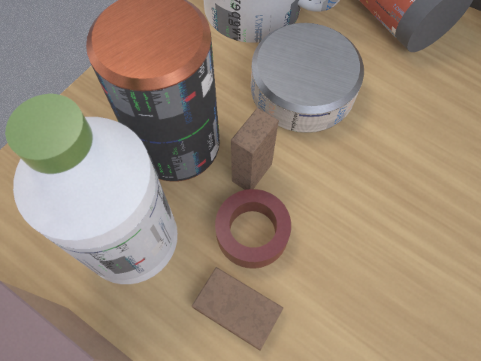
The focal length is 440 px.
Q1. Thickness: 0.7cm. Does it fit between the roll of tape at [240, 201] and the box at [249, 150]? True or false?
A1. False.

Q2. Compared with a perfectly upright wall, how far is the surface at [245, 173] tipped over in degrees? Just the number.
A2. 0

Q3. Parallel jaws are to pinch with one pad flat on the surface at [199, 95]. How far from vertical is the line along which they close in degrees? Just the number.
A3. 90

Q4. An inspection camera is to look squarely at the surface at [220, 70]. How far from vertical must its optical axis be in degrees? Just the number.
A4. 0

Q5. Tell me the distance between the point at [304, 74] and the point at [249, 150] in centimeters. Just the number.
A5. 9.4

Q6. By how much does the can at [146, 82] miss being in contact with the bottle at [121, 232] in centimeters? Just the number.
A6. 1.3

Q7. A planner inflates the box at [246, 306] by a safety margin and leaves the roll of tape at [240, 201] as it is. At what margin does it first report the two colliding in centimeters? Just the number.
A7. 1.0

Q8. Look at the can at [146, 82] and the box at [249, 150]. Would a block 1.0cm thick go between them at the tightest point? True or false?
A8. True.

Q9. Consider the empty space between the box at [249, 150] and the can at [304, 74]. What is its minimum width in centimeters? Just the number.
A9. 2.9

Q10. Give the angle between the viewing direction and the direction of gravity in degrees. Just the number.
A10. 24

